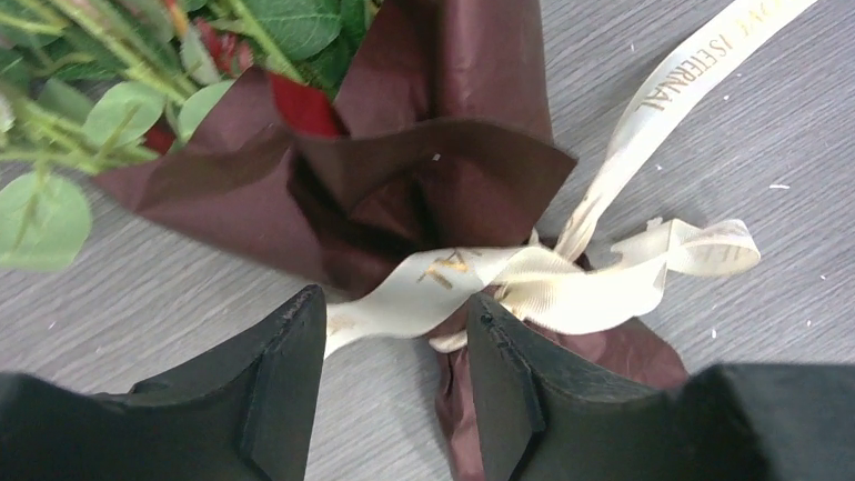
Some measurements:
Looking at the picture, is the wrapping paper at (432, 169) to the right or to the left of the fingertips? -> Right
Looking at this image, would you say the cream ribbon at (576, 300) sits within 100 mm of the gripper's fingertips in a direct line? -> Yes
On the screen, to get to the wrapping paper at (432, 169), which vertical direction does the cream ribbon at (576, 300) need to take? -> Up
